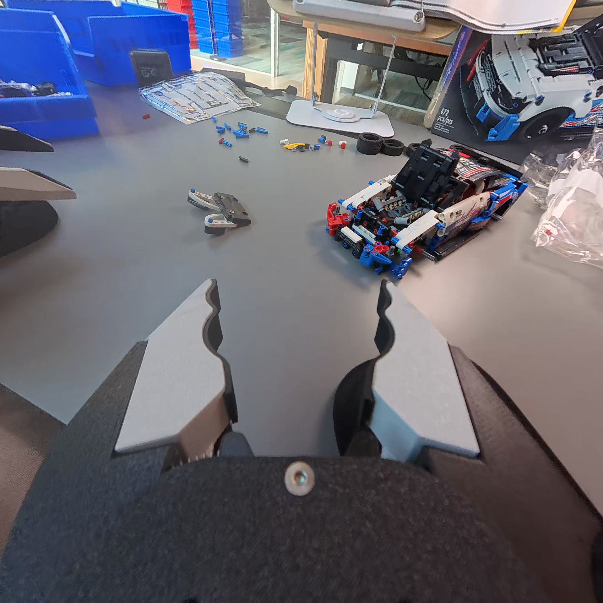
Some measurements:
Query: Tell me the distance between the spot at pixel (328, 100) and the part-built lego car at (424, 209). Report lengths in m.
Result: 2.122 m
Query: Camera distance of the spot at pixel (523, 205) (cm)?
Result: 38.8 cm
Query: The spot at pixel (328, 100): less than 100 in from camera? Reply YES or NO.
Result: YES
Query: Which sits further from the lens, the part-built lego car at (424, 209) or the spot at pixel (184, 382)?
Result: the part-built lego car at (424, 209)
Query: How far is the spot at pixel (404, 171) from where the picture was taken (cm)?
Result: 27.9 cm
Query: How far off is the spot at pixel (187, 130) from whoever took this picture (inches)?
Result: 17.5 in
